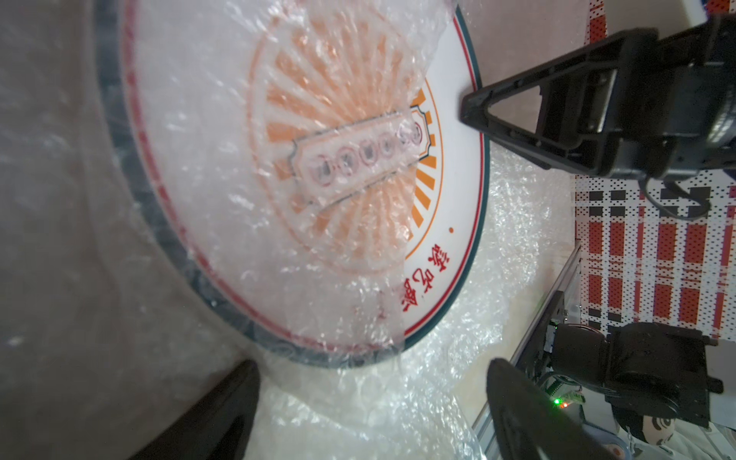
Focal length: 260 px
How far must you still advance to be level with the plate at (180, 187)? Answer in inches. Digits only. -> 0.3
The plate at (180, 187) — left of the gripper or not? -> Yes.
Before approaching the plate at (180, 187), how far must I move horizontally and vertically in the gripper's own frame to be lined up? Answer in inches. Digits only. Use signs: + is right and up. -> -2.1, 2.5
